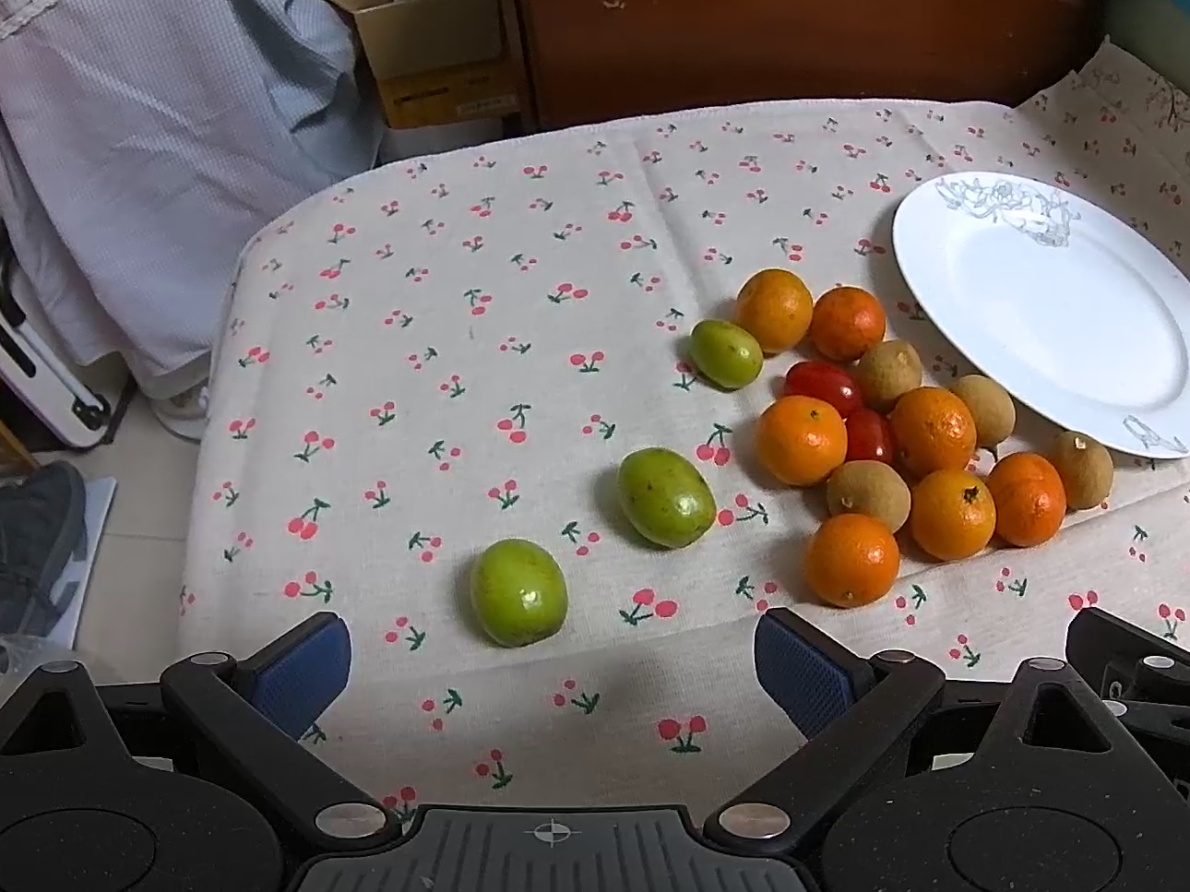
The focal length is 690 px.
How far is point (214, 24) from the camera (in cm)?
42.4
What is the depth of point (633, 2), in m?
0.384
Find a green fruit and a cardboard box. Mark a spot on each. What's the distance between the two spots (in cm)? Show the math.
Green fruit: pixel (668, 501), depth ≈ 21.6 cm
Cardboard box: pixel (432, 52), depth ≈ 52.8 cm
Difference across the image ≈ 39.7 cm
Depth difference = 52.8 - 21.6 = 31.2 cm
Straight-line distance = √(difference across the image² + depth difference²) = √(39.7² + 31.2²) = 50.5 cm
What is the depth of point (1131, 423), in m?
0.217
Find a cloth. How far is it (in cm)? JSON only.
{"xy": [452, 338], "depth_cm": 30.4}
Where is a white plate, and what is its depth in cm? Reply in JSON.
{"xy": [1057, 301], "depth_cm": 27.3}
